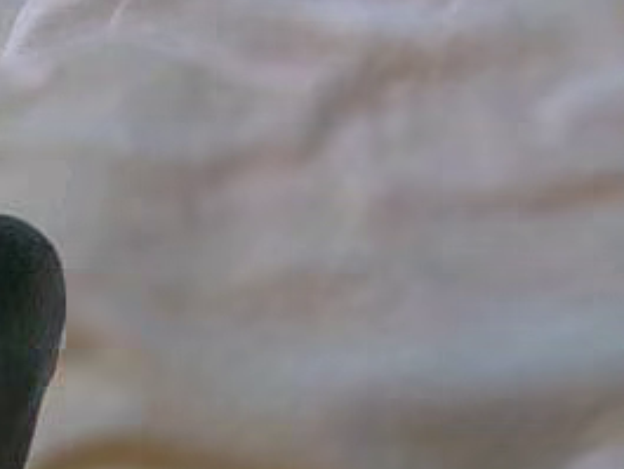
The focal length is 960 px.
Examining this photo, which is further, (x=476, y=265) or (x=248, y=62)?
(x=248, y=62)

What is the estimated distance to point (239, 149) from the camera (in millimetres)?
264

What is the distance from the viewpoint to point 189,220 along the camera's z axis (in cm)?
25.0

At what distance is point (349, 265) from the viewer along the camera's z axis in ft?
0.81

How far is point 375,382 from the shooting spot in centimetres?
22.7

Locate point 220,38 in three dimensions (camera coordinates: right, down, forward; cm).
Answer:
(-2.8, -5.9, 28.7)

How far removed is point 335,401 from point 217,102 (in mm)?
98

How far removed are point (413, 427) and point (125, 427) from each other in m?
0.07

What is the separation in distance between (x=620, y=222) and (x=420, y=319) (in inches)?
2.59

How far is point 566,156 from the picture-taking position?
10.66 inches

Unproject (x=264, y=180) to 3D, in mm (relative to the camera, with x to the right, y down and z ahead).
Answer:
(-13, -15, 259)

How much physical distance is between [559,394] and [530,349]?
0.043 ft

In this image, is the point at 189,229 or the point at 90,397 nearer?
the point at 90,397

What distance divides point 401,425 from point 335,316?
0.03 m

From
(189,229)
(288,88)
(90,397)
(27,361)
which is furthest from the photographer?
(288,88)

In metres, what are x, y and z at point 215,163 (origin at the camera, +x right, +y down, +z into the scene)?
(-0.027, -0.020, 0.261)

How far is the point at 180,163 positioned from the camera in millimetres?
260

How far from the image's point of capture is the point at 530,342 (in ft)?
0.78

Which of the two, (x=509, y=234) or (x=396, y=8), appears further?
(x=396, y=8)

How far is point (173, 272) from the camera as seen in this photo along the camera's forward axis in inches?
9.44

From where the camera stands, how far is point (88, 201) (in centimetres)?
25.2

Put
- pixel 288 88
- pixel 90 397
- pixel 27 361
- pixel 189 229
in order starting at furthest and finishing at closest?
1. pixel 288 88
2. pixel 189 229
3. pixel 90 397
4. pixel 27 361

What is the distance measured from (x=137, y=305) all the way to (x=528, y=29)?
15.1cm
